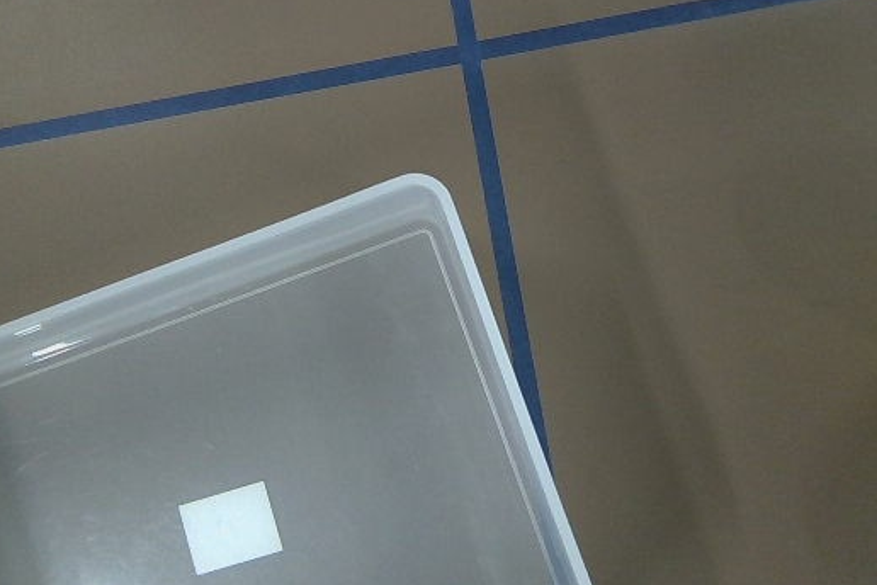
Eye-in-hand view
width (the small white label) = 43 millimetres
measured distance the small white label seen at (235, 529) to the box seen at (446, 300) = 151 millimetres
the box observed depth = 388 millimetres
